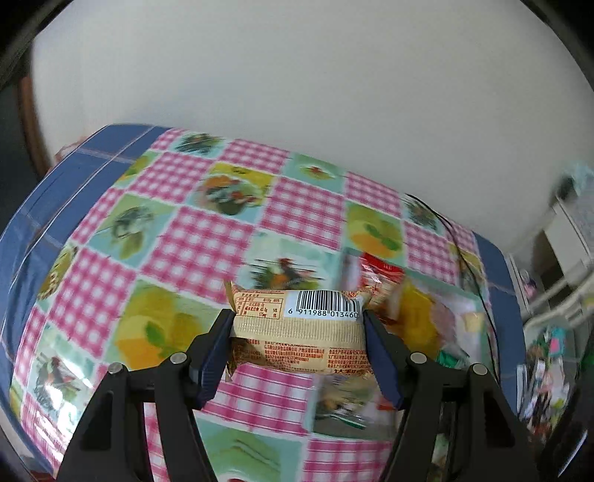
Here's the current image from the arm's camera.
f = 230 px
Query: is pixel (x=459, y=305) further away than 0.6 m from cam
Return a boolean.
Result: false
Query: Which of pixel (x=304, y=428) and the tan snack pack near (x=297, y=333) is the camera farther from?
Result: pixel (x=304, y=428)
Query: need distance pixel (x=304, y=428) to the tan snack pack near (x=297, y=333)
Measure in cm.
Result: around 16.3 cm
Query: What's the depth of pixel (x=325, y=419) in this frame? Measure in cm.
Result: around 18.9 cm
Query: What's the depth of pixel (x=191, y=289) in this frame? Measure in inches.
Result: around 9.7 in
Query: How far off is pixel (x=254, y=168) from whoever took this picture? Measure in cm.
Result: around 38.0 cm
